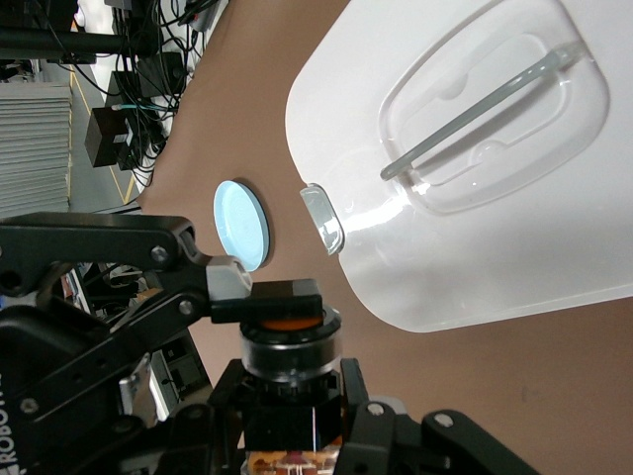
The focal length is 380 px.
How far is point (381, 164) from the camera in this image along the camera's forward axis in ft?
0.925

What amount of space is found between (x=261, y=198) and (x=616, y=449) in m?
0.581

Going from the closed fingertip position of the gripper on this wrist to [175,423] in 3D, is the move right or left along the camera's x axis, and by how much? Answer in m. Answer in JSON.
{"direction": "left", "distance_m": 0.031}

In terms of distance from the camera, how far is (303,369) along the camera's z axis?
120 millimetres

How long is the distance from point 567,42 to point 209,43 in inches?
26.09

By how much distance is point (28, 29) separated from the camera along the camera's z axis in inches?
31.33

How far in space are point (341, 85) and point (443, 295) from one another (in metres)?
0.172

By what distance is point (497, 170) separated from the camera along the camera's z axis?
223 mm

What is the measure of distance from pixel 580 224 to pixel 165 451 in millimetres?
212

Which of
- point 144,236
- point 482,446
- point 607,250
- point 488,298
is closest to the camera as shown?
point 482,446

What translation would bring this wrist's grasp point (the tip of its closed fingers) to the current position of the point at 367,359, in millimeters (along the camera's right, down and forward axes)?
(86, 128, 430)

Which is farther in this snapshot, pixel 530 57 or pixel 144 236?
pixel 530 57

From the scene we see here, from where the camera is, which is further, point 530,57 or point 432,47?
point 432,47

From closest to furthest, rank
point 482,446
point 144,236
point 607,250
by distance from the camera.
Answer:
1. point 482,446
2. point 144,236
3. point 607,250

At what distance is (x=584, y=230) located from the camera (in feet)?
0.648

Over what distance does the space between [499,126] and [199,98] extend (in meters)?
0.699

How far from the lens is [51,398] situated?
0.450 feet

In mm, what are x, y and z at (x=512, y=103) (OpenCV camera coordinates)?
(105, -74, 206)

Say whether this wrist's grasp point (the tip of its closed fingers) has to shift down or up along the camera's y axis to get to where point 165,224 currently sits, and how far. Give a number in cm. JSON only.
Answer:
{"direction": "up", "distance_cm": 6.5}

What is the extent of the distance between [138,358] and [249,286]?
0.052 metres

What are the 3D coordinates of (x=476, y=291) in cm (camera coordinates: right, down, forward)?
(10.5, 3.5, 25.4)

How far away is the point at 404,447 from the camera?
10.5 centimetres

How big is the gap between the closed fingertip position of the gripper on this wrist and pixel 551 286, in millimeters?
157

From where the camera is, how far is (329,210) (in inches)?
13.09

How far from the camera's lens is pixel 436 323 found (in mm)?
286

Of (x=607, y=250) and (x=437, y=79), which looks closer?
(x=607, y=250)

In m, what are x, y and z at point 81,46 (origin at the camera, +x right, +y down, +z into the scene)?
(-0.529, -0.431, 0.845)
